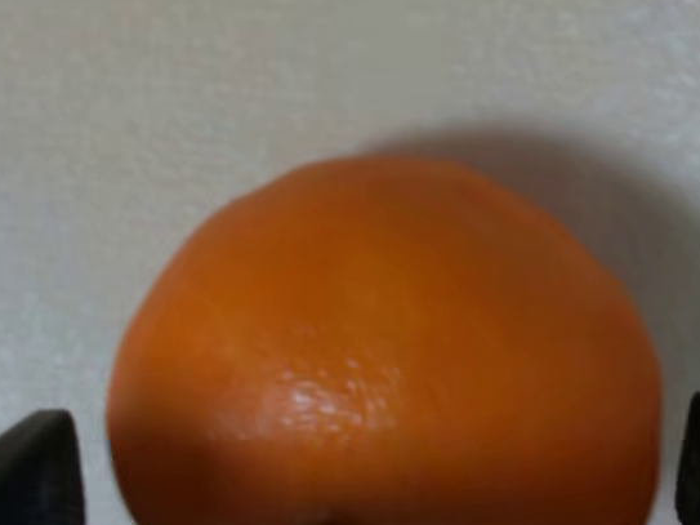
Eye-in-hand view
Estimate depth: the orange fruit located at <384, 370>.
Options: 9 cm | 4 cm
Answer: 9 cm
The spot at pixel <277, 444> is how far from the camera?
Options: 2 cm | 18 cm | 9 cm | 4 cm
Answer: 9 cm
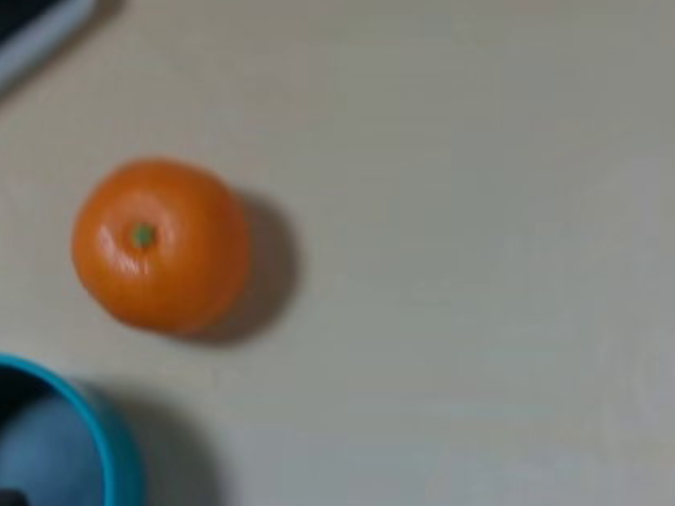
Estimate depth: the orange fruit located at <161, 244>.
Options: 41 cm | 17 cm | 27 cm | 62 cm
Answer: 41 cm
The spot at pixel <396, 261> is how far from the camera?
Options: 46 cm | 88 cm
Answer: 46 cm
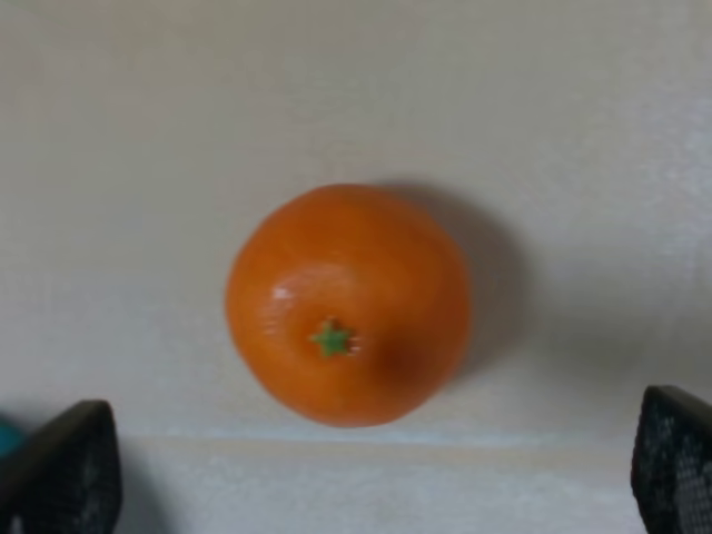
Estimate depth: the orange located at <347, 304>.
Options: 9 cm | 18 cm
Answer: 18 cm
The spot at pixel <643, 140> is how far from the camera?
Options: 13 cm | 22 cm | 39 cm | 7 cm
Answer: 22 cm
